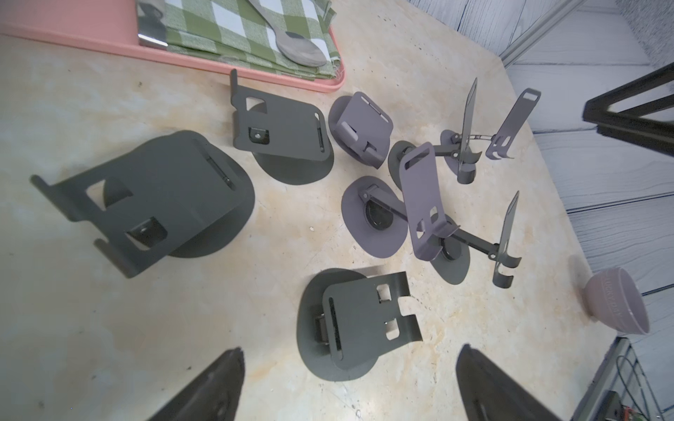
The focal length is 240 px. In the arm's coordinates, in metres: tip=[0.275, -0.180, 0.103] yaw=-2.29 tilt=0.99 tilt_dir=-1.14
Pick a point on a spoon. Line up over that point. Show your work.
Spoon: pixel (298, 48)
Spot straight below the gripper: (278, 345)
Offset right in the picture ≈ -0.014 m, after correcting for the viewing angle (in raw pixels, the point is right of the landing spot)
Offset up in the picture ≈ 0.250 m
Picture right, in the arm's axes = (cos(yaw), sin(yaw)) = (cos(-2.29), sin(-2.29)) = (-0.659, -0.752)
Picture up, in the arm's axes = (-sin(yaw), cos(yaw)) = (0.752, -0.659)
Move = offset right × picture right + offset up × picture up = -0.014 × (-0.659, -0.752) + 0.250 × (0.752, -0.659) = (0.197, -0.154) m
New position = tip + move = (0.275, -0.180) + (0.197, -0.154) = (0.472, -0.334) m
Distance to move = √(0.197² + (-0.154)²) = 0.250 m
Lined up before the move (within 0.02 m)? 0.250 ≥ 0.02, so no
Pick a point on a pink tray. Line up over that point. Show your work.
Pink tray: pixel (97, 25)
Spot straight below the gripper: (278, 345)
Offset right in the picture ≈ -0.148 m
Offset up in the picture ≈ 0.192 m
Picture right, in the arm's axes = (cos(yaw), sin(yaw)) = (cos(-2.29), sin(-2.29)) = (-0.659, -0.752)
Picture up, in the arm's axes = (-sin(yaw), cos(yaw)) = (0.752, -0.659)
Move = offset right × picture right + offset up × picture up = -0.148 × (-0.659, -0.752) + 0.192 × (0.752, -0.659) = (0.242, -0.015) m
New position = tip + move = (0.275, -0.180) + (0.242, -0.015) = (0.517, -0.195) m
Distance to move = √(0.242² + (-0.015)²) = 0.242 m
Lined up before the move (within 0.02 m)? 0.242 ≥ 0.02, so no
